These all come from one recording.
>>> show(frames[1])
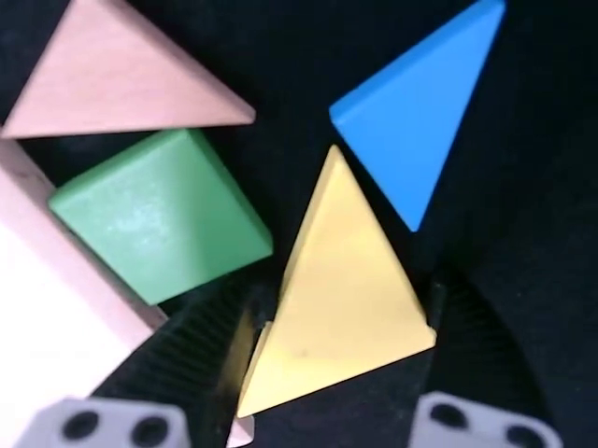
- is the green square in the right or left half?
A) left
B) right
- A
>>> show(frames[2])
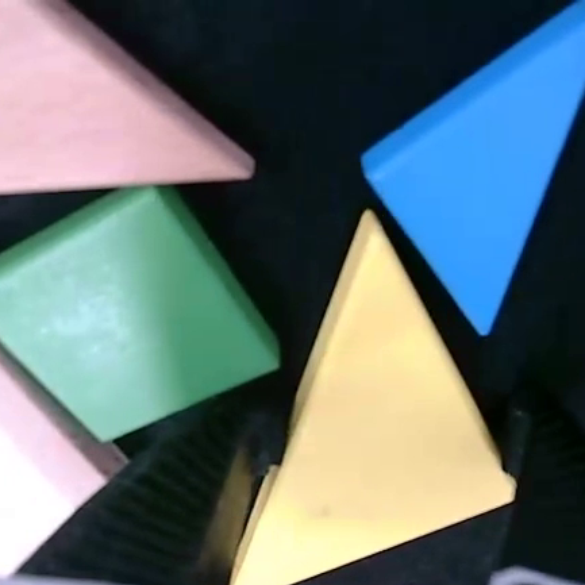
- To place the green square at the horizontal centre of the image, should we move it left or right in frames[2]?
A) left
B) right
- B
